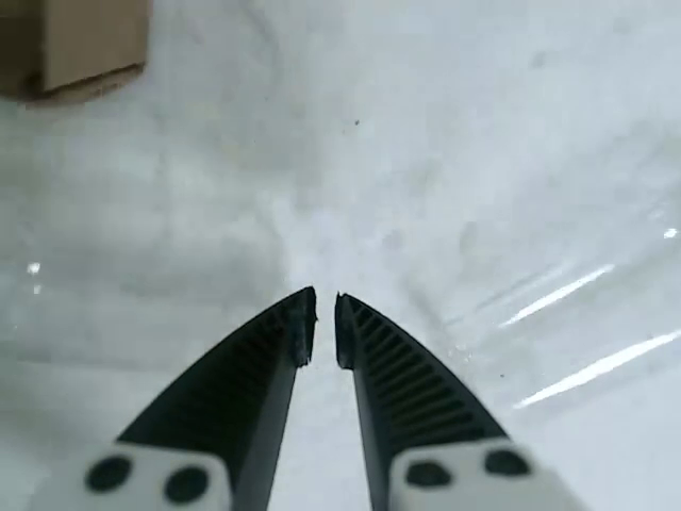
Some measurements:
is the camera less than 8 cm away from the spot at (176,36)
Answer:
no
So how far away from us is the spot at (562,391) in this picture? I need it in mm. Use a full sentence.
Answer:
The depth of the spot at (562,391) is 190 mm.
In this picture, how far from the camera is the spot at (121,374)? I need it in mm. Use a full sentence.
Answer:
The spot at (121,374) is at a depth of 189 mm.
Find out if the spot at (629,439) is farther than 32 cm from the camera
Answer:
no
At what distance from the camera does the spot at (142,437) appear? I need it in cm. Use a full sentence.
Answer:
In this image, the depth of the spot at (142,437) is roughly 8.5 cm.
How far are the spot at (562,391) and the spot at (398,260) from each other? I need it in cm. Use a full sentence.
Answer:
The direct distance between the spot at (562,391) and the spot at (398,260) works out to 8.7 cm.
